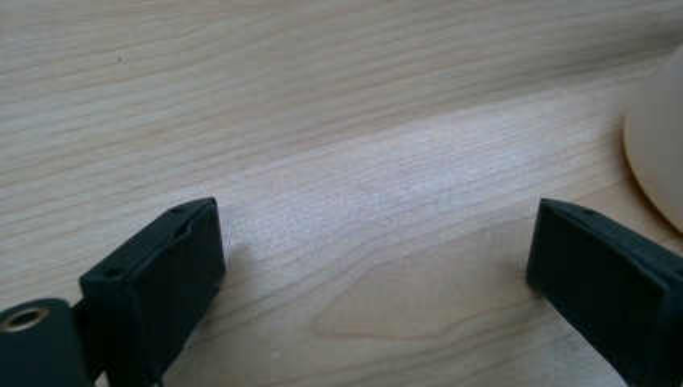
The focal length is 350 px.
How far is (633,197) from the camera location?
0.364 feet

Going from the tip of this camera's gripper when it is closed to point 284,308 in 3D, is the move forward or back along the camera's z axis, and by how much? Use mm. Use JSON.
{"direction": "back", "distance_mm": 18}

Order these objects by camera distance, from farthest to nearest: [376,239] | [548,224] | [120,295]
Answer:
[376,239] → [548,224] → [120,295]

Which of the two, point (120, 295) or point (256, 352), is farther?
point (256, 352)

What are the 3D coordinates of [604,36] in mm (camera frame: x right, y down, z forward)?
(111, -66, 146)

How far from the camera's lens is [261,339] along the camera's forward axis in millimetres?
92

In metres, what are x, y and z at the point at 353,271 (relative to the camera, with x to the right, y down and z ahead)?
(0.003, 0.022, 0.100)

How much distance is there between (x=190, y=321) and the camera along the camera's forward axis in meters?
0.073

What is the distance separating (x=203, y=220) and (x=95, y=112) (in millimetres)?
83

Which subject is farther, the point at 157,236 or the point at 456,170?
the point at 456,170

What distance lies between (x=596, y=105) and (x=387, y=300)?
0.354 feet

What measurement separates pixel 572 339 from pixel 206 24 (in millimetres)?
172

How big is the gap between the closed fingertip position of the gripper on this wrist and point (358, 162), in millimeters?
19

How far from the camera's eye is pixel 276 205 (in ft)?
0.361

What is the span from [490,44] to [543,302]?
0.103 meters

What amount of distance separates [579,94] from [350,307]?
0.117m

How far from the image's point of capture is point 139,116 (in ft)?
0.412

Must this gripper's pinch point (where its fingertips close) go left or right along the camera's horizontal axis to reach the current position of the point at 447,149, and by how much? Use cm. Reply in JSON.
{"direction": "right", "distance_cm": 2.6}

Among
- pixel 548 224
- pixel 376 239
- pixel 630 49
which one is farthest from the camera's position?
pixel 630 49

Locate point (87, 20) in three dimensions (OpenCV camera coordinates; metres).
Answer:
(-0.109, -0.075, 0.149)

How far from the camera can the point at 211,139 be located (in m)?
0.121

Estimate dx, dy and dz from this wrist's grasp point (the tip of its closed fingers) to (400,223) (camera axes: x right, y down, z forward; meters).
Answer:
(0.008, 0.002, -0.006)

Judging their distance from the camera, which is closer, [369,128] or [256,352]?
[256,352]

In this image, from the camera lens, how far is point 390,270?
10.1 centimetres

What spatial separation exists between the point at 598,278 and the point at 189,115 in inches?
5.06

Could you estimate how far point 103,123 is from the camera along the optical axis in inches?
4.89

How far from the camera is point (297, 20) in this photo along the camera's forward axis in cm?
15.0
